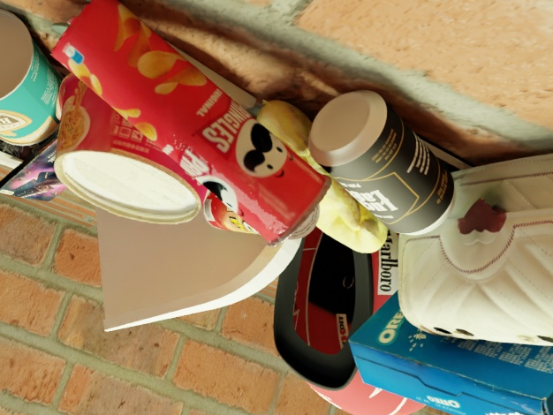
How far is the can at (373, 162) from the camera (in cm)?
66.2
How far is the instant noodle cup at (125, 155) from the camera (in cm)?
74.2
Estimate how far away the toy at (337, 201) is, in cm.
75.0
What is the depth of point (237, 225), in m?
0.758
